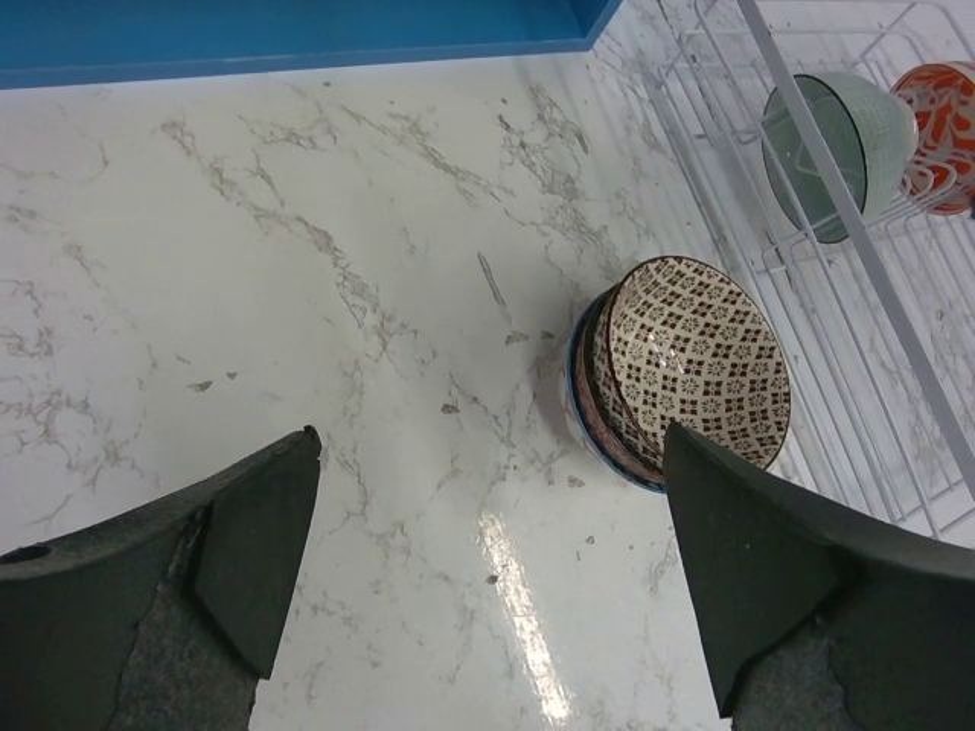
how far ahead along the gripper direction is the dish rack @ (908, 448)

161 mm

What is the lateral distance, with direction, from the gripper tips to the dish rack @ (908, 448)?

right by 320 mm

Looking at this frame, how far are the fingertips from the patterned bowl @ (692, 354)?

227 mm

